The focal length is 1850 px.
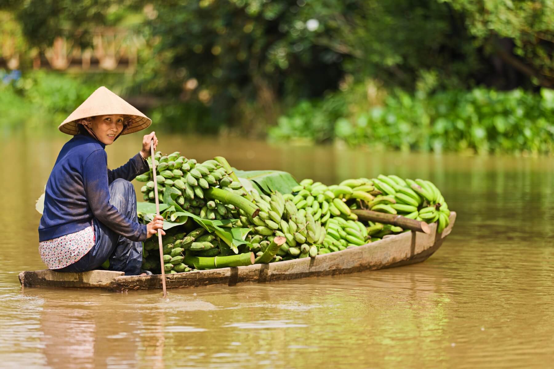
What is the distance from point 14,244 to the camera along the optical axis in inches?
640

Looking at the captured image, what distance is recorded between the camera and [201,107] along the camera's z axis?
60.9 m

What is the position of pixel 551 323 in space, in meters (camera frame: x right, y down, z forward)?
(1.56, 0.79, 10.56)

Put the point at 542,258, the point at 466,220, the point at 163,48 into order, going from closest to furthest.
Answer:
the point at 542,258 < the point at 466,220 < the point at 163,48

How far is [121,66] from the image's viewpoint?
3022 inches

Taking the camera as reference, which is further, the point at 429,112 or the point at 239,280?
the point at 429,112

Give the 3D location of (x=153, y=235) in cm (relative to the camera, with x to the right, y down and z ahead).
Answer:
(-82, 34, 1235)

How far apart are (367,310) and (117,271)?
166 centimetres

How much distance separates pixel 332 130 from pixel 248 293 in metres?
35.9

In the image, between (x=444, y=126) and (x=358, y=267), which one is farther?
(x=444, y=126)

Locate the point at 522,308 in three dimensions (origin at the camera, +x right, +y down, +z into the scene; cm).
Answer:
(150, 76, 1133)

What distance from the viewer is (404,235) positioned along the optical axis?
14.0 metres

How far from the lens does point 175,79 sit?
59.4 meters

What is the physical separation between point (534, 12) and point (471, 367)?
87.3 ft

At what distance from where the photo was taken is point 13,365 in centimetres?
870

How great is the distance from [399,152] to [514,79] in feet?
14.8

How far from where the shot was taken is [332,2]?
144 ft

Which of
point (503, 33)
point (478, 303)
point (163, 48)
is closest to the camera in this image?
point (478, 303)

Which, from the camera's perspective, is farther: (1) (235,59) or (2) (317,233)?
(1) (235,59)

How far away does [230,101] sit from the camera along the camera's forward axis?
55781 mm

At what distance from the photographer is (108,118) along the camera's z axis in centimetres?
1173

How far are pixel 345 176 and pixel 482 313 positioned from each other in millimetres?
17804

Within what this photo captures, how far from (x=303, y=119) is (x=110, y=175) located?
123 ft
